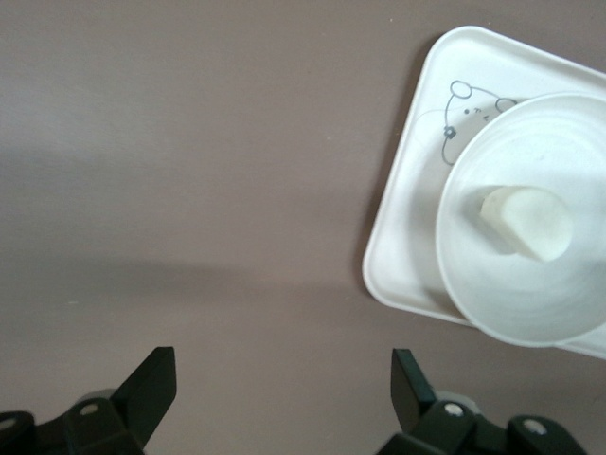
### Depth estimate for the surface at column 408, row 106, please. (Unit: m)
0.283 m

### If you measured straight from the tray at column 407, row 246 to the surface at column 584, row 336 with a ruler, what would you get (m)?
0.173 m

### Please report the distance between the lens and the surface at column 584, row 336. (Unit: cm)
31.0 cm

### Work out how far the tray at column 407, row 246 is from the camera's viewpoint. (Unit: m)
0.298 m

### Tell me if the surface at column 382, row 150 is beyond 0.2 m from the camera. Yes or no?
yes

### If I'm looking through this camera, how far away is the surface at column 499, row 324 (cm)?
31.3 cm

